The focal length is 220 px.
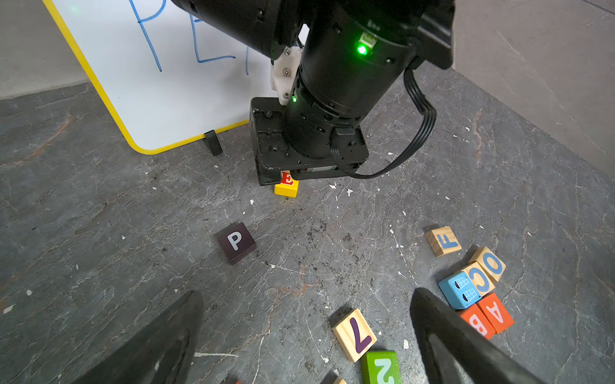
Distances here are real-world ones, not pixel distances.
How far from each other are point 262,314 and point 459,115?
507mm

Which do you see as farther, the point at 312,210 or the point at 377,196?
the point at 377,196

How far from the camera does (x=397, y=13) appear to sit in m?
0.09

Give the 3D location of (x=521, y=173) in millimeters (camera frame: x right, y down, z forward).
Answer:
(389, -16, 388)

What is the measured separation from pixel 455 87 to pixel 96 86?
0.65 m

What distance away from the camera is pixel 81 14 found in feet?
0.59

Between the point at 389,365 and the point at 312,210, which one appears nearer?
the point at 389,365

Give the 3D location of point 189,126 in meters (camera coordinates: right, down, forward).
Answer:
(-0.147, -0.066, 0.269)

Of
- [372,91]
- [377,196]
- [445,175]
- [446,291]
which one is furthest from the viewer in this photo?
[445,175]

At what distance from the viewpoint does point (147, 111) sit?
237mm

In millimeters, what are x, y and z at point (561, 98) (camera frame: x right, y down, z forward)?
(574, -179, 482)

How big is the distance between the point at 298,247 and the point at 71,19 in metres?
0.28

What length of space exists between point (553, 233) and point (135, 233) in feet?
1.86

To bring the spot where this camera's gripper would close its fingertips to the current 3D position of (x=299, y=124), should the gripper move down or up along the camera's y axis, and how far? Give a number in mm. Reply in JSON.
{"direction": "up", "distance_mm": 90}

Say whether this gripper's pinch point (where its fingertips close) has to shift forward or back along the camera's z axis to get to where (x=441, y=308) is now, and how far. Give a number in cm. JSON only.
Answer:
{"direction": "back", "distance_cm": 1.7}

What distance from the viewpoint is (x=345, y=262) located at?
0.815 feet

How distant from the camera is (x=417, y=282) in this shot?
251 mm

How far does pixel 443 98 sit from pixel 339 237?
414 millimetres

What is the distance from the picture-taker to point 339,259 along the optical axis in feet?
0.81

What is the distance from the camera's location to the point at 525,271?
28.3 cm

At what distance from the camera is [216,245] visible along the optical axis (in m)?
0.23

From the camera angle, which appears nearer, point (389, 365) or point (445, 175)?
point (389, 365)

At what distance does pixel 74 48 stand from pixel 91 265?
184 mm

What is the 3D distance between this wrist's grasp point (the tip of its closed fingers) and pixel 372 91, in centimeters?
10.8

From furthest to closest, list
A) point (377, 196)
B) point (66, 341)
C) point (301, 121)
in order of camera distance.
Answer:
point (377, 196)
point (66, 341)
point (301, 121)

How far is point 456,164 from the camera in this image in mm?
370

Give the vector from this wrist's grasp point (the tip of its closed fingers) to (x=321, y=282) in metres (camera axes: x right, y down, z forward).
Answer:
(0.016, 0.050, 0.137)
